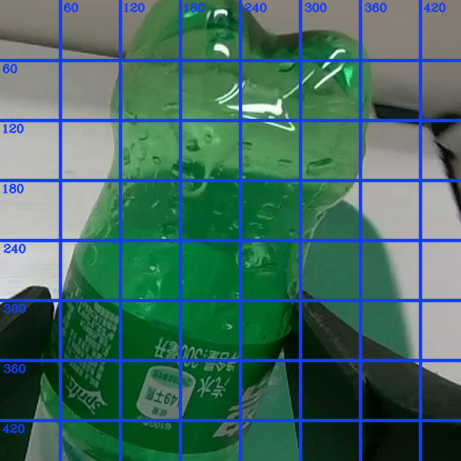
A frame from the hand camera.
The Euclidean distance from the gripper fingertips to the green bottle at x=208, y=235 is 4 centimeters.
